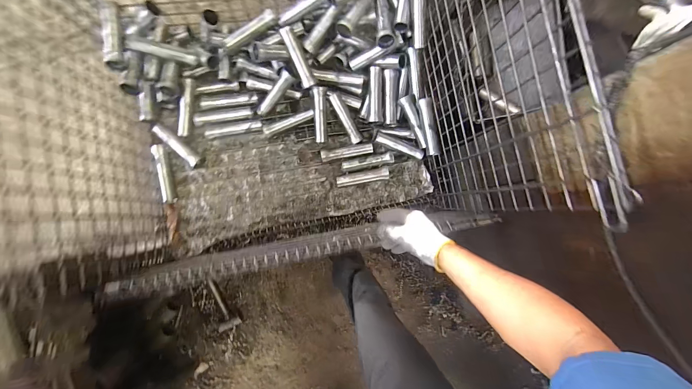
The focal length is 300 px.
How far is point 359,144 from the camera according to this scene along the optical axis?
3.462 feet

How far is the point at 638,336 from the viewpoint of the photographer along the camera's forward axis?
0.539 m

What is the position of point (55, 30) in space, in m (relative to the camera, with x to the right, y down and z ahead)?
(-0.650, -0.366, 0.675)

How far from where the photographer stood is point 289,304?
3.819 ft

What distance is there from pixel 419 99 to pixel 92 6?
0.965 meters

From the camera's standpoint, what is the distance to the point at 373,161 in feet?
3.412

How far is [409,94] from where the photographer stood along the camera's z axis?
1.025 meters

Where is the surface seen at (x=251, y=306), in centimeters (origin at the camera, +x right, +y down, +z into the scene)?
(-35.7, 42.2, 113.9)

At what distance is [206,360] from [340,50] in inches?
47.00

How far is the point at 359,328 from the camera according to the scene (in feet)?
2.386

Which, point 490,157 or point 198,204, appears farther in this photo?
point 198,204

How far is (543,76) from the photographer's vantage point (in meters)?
0.528

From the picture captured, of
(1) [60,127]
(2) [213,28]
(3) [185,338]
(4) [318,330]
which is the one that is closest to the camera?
(1) [60,127]

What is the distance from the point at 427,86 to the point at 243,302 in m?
1.011

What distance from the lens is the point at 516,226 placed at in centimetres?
83.6

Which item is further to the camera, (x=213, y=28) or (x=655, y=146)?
(x=213, y=28)

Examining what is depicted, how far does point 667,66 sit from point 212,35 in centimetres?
103.8

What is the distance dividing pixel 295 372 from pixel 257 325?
0.230 m

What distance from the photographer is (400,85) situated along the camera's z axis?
1030 millimetres

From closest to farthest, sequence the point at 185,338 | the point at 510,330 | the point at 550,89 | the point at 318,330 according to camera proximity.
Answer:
1. the point at 510,330
2. the point at 550,89
3. the point at 185,338
4. the point at 318,330

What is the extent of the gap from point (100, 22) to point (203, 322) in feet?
3.179

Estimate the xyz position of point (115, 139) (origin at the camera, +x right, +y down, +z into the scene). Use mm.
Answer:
(-615, -148, 805)

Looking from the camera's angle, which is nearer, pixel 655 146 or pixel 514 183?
pixel 655 146
